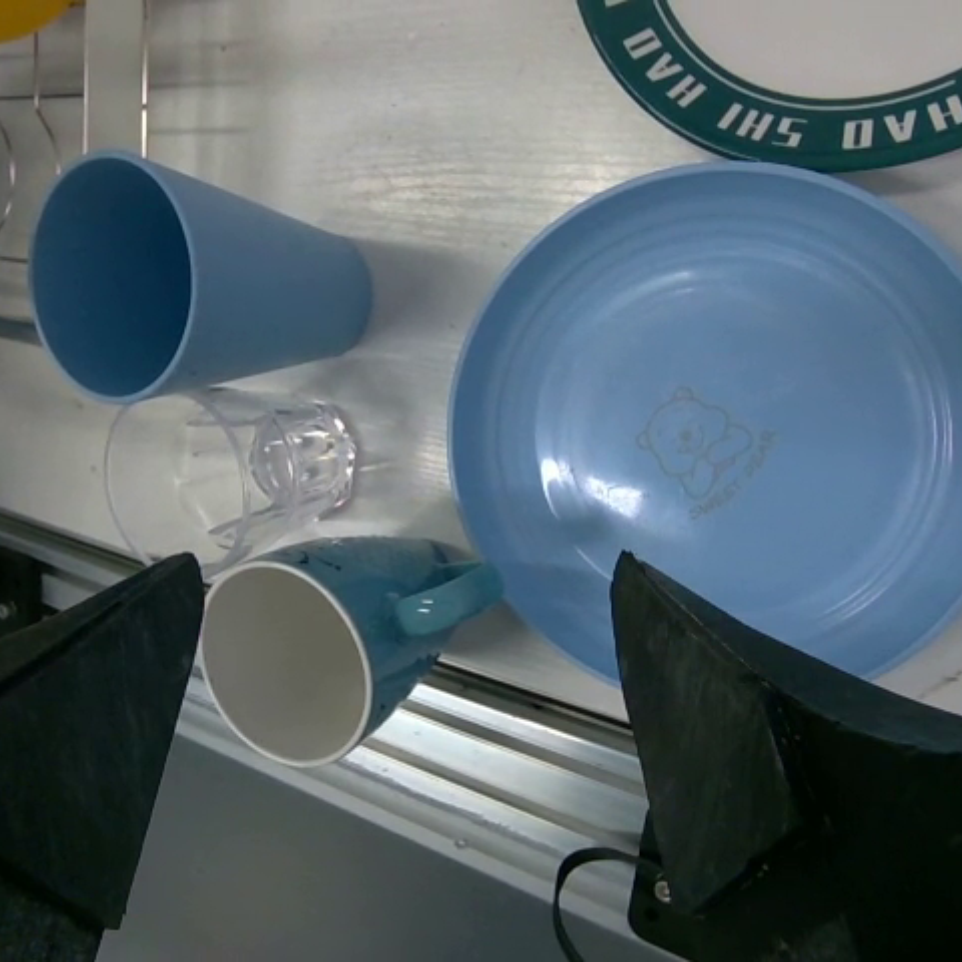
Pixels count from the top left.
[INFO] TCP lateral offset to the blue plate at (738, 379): 120 mm right.
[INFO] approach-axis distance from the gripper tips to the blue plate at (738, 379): 138 mm.
